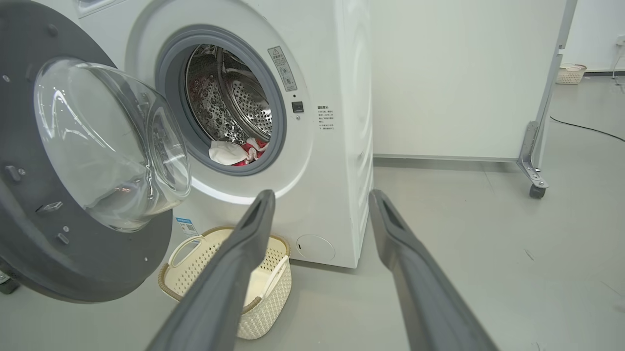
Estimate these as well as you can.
which is deeper the point at (483, 154) or the point at (118, 306) point at (483, 154)
Tell me the distance between the camera and the point at (310, 237). [centimeters] Leave out the unit. 61.1
Tell me how far into the scene the point at (560, 256) sits, measured from the camera. [centimeters] Leave out the unit. 60.0
